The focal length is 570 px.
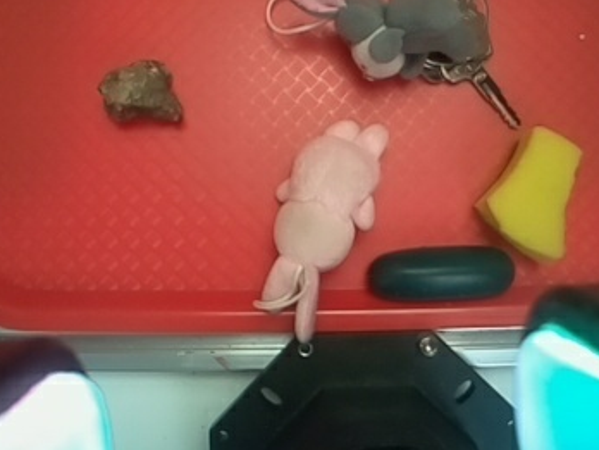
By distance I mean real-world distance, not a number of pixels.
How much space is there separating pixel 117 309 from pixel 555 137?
0.236 metres

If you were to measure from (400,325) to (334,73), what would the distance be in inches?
5.28

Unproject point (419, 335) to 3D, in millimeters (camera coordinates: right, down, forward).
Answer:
(58, 54, 279)

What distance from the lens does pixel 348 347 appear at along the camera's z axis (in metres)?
0.277

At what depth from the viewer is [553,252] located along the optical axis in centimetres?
27.7

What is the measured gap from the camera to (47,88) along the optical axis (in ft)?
0.991

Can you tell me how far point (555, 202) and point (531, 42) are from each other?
0.089m

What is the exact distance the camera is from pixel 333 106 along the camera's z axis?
29.8 cm

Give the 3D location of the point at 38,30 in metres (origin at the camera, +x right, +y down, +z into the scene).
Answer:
(-0.143, -0.105, 0.302)

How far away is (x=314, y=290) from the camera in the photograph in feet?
0.900

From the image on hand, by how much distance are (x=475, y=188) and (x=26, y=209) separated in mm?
238

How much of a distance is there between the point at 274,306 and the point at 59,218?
0.411 feet

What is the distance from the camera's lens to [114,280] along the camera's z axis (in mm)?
303

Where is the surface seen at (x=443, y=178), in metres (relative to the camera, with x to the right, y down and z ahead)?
(0.075, -0.024, 0.296)

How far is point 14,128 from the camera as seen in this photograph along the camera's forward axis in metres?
0.303

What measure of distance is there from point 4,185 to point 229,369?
15.5 centimetres

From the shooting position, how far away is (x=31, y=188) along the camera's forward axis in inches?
11.92

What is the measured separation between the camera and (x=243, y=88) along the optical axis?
0.982 ft
